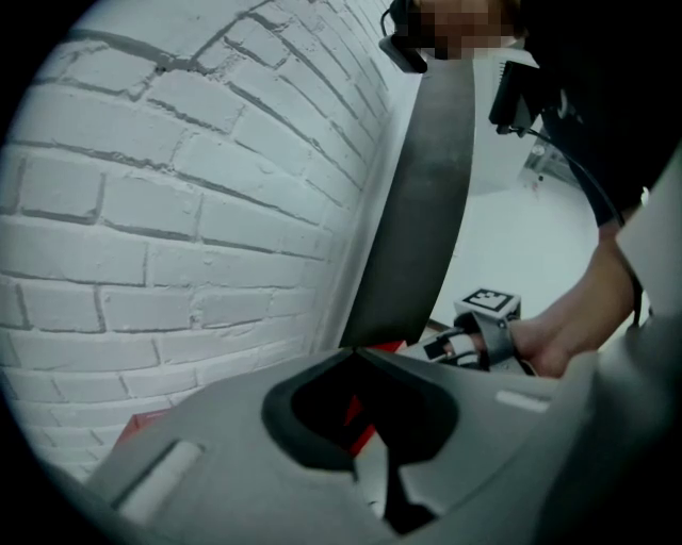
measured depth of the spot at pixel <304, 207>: 26 cm
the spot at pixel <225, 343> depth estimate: 21 cm
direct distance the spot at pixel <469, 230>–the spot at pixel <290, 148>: 330 cm
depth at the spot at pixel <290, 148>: 20 cm
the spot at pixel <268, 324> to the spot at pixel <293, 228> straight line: 18 cm
